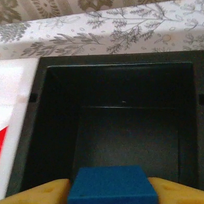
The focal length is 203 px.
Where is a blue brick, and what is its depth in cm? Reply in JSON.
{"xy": [111, 192], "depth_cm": 7.3}
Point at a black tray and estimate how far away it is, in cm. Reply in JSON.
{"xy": [119, 58], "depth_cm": 14.1}
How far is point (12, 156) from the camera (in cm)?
13.2
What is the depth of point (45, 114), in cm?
14.7
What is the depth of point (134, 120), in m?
0.198
